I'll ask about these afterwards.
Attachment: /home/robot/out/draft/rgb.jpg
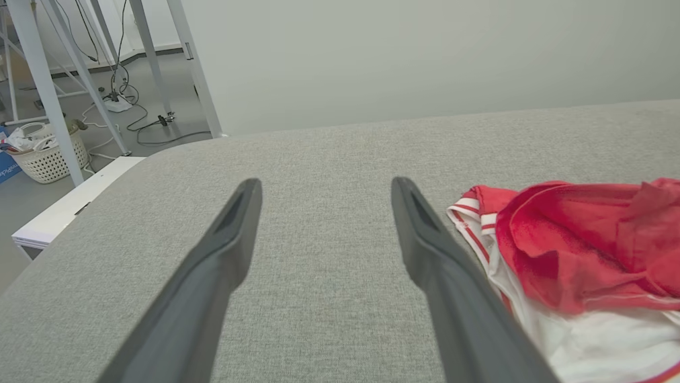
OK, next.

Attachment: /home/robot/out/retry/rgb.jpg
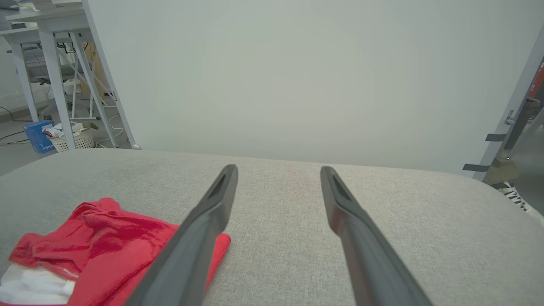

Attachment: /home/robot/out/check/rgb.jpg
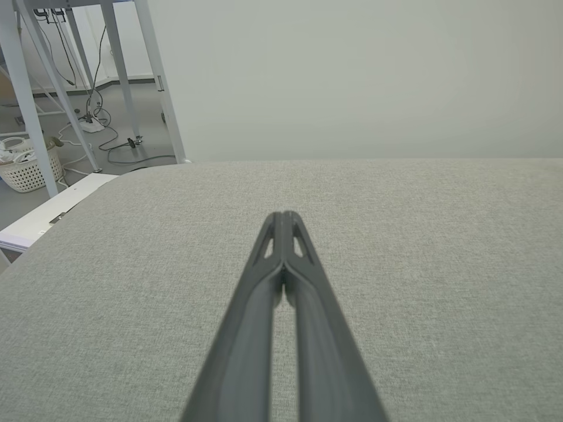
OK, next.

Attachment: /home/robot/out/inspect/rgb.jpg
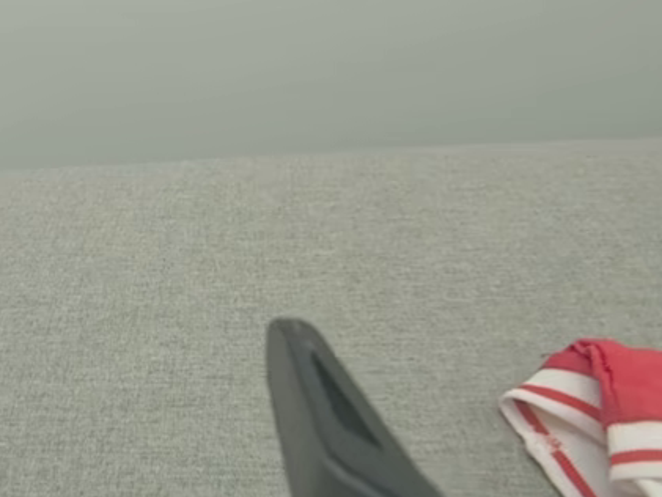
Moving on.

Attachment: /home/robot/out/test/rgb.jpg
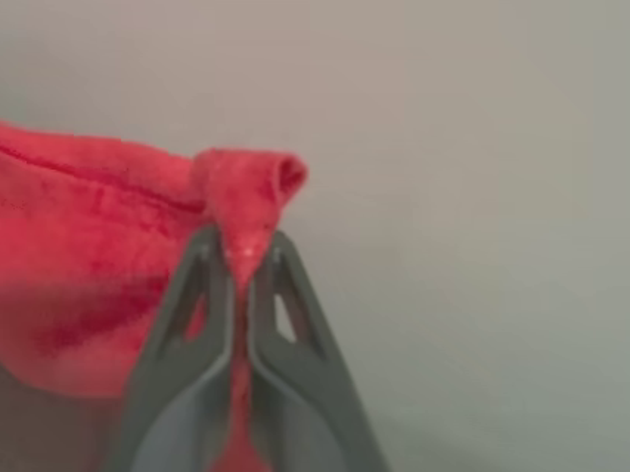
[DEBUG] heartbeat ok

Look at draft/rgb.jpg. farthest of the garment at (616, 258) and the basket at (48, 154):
The basket
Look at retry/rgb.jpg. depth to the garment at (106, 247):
226 mm
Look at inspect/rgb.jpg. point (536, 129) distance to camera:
703 mm
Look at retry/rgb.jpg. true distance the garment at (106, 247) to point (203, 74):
542 mm
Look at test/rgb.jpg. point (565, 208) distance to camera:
388 mm
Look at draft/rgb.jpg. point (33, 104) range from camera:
1942 mm
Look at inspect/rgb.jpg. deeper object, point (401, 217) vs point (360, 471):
Point (401, 217)
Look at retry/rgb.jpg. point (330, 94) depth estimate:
577 mm
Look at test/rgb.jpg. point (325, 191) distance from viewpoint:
431 mm
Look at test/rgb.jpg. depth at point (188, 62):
413 mm
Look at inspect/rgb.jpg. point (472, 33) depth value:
655 mm
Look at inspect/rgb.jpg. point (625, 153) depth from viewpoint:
452 mm
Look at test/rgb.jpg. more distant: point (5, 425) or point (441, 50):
Point (441, 50)
